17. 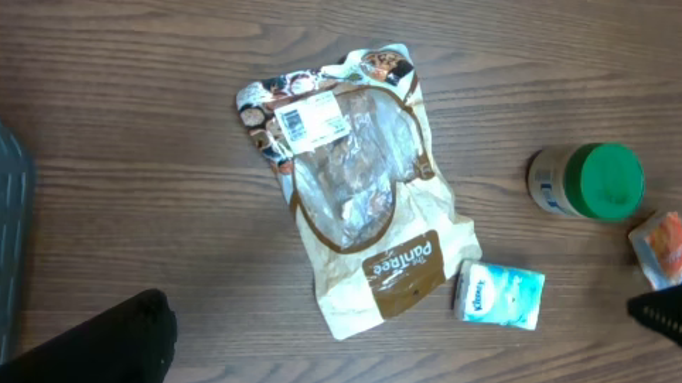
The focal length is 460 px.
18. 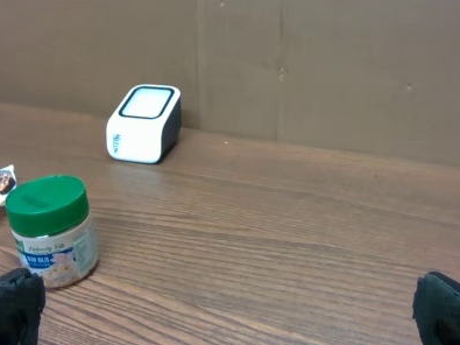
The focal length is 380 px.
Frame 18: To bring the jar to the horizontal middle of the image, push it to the right.
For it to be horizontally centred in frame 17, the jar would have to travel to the left.
